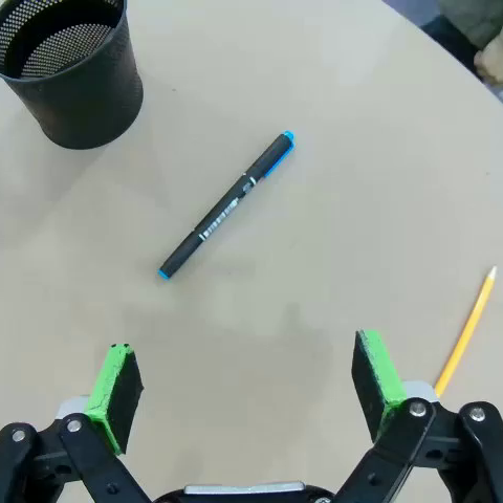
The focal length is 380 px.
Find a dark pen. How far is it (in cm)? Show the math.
Position in the image: (279, 149)
Endpoints: (161, 276), (293, 134)
Size in pixels = sqrt((293 - 161)^2 + (276 - 134)^2) = 194 px
Actual size: about 13.1 cm
Depth = focal length * actual size / size in pixels = 380 * 13.1 / 194 = 25.7 cm
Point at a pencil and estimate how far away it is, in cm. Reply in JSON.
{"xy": [488, 282], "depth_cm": 27.2}
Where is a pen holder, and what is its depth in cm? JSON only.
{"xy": [63, 52], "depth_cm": 22.3}
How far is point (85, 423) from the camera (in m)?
0.087
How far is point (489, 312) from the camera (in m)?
0.276
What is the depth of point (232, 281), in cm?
24.9
